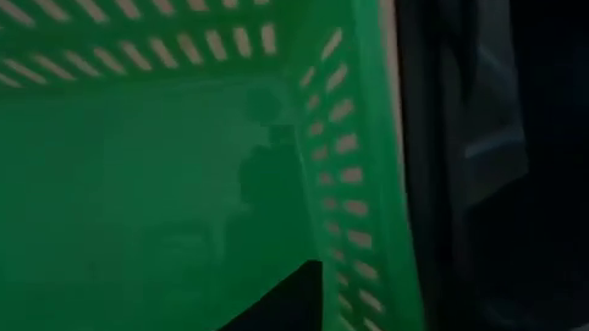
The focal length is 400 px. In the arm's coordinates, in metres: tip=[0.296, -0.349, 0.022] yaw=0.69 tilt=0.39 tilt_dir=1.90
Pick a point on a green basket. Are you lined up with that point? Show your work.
Green basket: pixel (174, 144)
Going straight down, the gripper lands at: (357, 266)
Offset right in the image ≈ -0.062 m
Offset up in the image ≈ 0.042 m
Image right, in the arm's axes = (cos(yaw), sin(yaw)) = (cos(0.69), sin(0.69)) = (0.771, 0.637)
Image up, in the arm's axes = (-sin(yaw), cos(yaw)) = (-0.637, 0.771)
Move = offset right · image right + offset up · image up = -0.062 · (0.771, 0.637) + 0.042 · (-0.637, 0.771) = (-0.075, -0.007) m
New position = tip + move = (0.296, -0.349) + (-0.075, -0.007) = (0.221, -0.356) m
Distance to move = √((-0.075)² + (-0.007)²) = 0.075 m
Lined up (within 0.02 m)? 0.075 ≥ 0.02, so no
